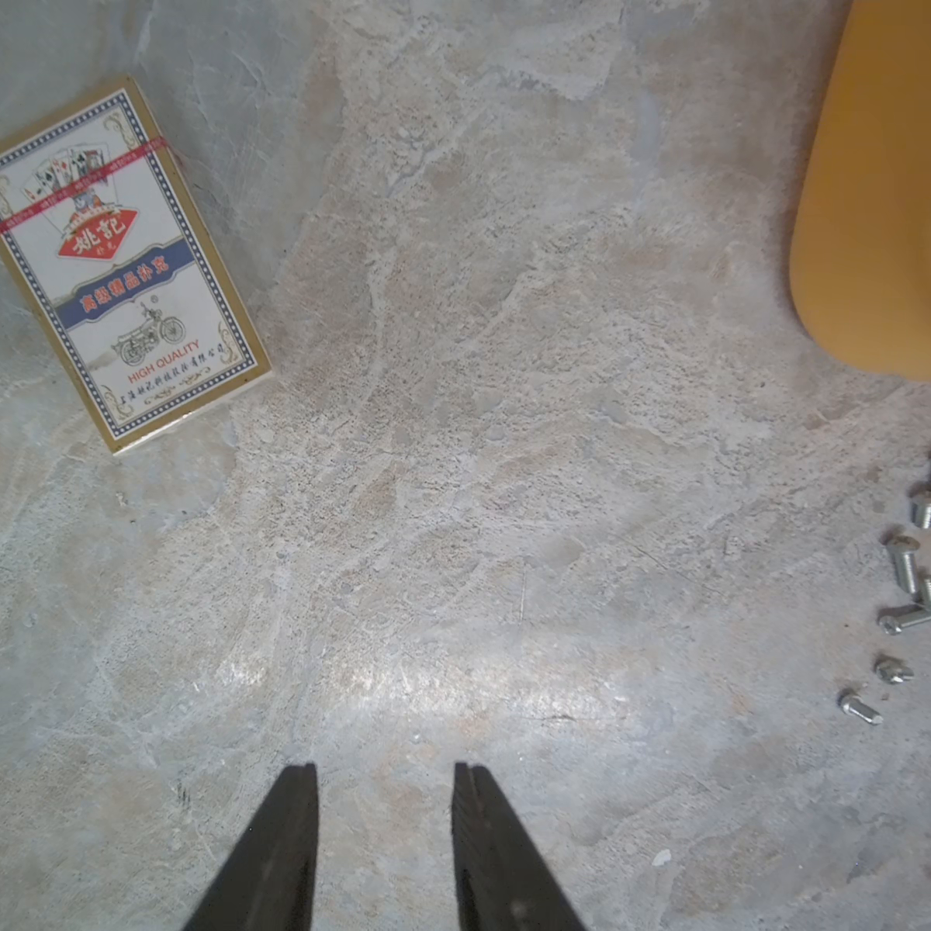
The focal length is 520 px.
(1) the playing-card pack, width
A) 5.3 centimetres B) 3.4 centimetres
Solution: A)
